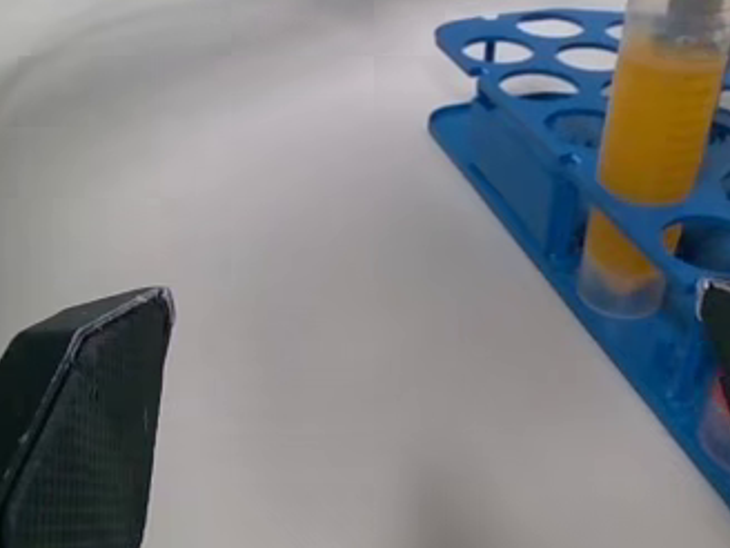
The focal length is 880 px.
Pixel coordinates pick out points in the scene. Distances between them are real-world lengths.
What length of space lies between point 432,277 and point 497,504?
94mm

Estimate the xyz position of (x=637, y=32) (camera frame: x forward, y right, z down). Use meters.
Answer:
(0.226, 0.070, -0.062)

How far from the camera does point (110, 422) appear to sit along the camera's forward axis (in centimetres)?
8.0

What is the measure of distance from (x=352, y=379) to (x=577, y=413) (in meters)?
0.062

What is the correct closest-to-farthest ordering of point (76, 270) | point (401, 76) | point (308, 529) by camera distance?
point (308, 529)
point (76, 270)
point (401, 76)

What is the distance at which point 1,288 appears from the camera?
0.921 feet

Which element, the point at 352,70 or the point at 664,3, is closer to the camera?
the point at 664,3

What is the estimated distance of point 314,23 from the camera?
1.523ft

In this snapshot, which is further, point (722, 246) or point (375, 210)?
point (375, 210)

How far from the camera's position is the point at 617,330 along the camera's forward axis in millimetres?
256

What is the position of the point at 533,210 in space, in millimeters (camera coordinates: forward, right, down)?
(294, 56, -21)

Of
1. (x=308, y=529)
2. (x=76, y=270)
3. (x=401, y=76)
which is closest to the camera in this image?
(x=308, y=529)

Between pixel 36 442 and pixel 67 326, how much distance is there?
1.7cm

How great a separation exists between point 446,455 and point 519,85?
192 mm

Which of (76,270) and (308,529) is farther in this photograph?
(76,270)

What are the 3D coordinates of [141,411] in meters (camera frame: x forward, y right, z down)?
(0.090, -0.023, 0.014)

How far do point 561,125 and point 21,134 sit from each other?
0.727 ft

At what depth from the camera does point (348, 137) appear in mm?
366

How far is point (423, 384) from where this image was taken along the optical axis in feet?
0.807

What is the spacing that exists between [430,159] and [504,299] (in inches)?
3.64

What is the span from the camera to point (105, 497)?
0.256 feet

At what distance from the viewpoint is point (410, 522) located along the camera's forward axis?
0.677 feet

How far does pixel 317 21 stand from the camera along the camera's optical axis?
18.40 inches
